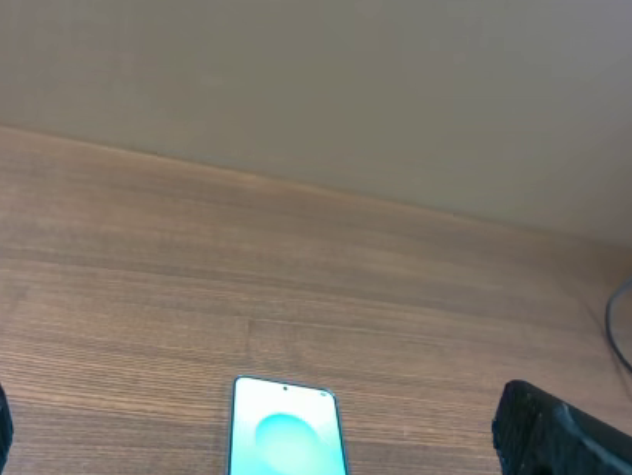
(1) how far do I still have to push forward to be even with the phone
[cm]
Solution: 12.0 centimeters.
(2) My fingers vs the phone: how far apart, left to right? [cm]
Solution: Right 1.8 centimeters.
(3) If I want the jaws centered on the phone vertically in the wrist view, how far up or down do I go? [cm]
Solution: Down 16.9 centimeters.
